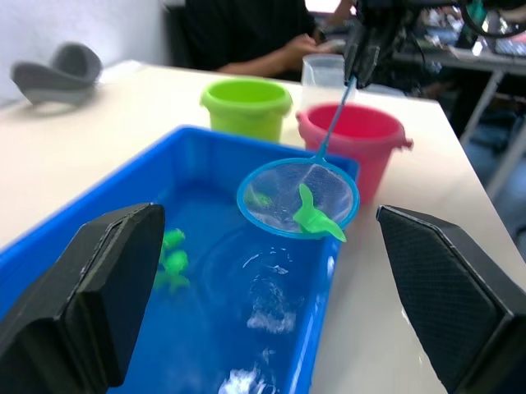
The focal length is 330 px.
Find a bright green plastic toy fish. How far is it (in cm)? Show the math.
Position in the image: (313, 222)
Edge pixels: (301, 229), (322, 213)
Span in the image = √((322 - 301)² + (229 - 213)²) = 26 px
Actual span ≈ 1.5 cm
Distance from the camera = focal length × actual span / span in the image = 330 × 1.5 / 26 = 19.0 cm
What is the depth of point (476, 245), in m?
0.067
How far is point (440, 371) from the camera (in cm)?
6.7
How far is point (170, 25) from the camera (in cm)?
93.5
